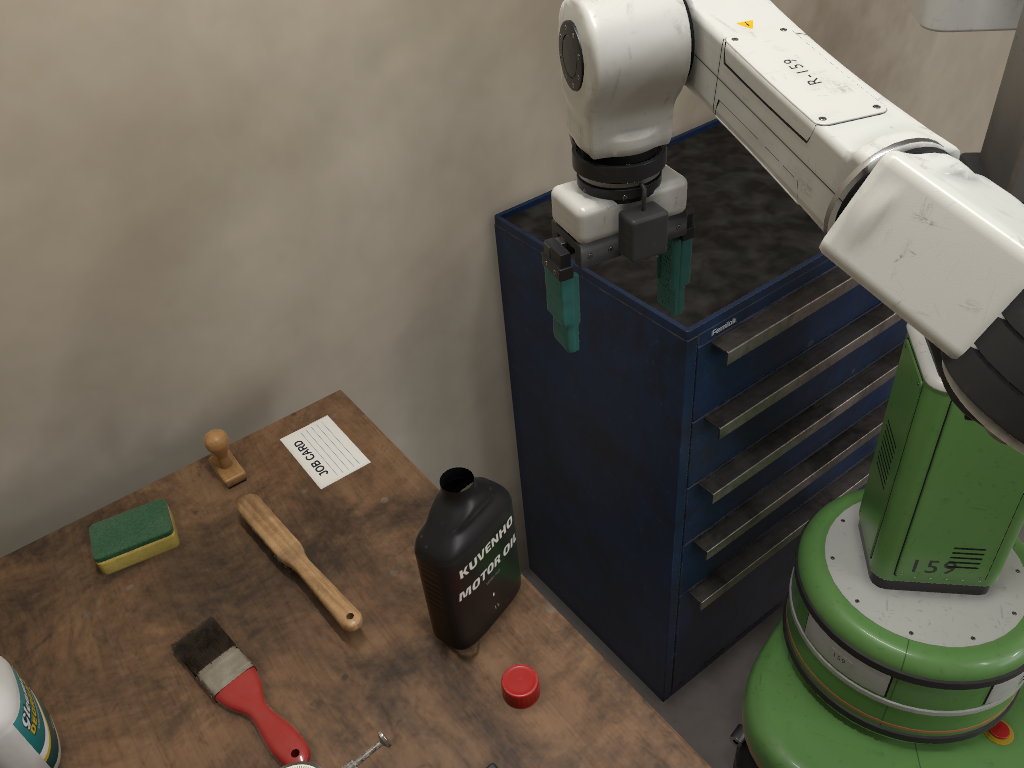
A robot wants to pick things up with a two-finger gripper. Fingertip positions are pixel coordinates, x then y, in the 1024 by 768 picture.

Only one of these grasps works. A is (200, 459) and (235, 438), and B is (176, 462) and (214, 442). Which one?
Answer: A

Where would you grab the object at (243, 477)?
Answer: [[201, 459], [237, 441]]

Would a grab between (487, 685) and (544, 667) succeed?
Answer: Yes

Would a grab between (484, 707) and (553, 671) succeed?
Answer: Yes

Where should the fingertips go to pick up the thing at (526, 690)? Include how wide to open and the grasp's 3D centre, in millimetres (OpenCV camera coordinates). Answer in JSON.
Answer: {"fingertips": [[492, 694], [549, 685]], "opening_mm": 60, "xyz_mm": [10, 315, 888]}

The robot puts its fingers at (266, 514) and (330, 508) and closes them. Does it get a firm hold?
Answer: No

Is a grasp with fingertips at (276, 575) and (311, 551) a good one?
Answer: Yes

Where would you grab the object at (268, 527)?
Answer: [[282, 582], [317, 559]]

